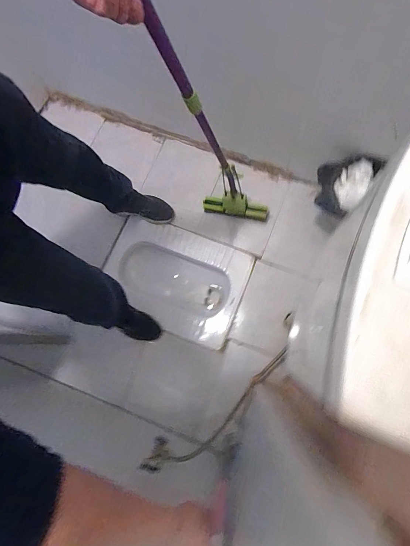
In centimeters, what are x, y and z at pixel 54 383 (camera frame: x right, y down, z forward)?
(-52.3, 39.1, 110.1)

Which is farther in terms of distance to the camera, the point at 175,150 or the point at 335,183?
the point at 175,150

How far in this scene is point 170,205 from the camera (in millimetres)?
1252

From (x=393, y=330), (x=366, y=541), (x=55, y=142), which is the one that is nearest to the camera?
(x=393, y=330)

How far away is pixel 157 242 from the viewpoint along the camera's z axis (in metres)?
1.244

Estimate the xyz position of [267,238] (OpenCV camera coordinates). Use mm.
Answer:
(261, -143, 1176)

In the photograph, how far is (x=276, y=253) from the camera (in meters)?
1.154

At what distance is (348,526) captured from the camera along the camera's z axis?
24.02 inches

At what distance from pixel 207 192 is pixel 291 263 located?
471 millimetres

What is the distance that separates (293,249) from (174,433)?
0.809 m

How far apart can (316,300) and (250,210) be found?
43.5cm

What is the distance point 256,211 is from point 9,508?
3.427 ft

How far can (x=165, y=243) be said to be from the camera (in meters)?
1.241

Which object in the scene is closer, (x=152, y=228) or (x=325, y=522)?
(x=325, y=522)

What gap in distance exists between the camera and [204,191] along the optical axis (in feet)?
4.170

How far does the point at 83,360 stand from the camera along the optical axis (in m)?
1.126

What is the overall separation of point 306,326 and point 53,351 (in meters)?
0.891

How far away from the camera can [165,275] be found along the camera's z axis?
126.5 cm

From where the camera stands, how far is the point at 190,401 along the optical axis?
1055mm

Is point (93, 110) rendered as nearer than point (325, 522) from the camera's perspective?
No

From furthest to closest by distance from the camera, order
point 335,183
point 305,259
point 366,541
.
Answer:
point 305,259 → point 335,183 → point 366,541

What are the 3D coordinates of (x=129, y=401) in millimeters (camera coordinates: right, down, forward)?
(-266, 467, 1093)

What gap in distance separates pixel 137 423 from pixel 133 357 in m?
0.232
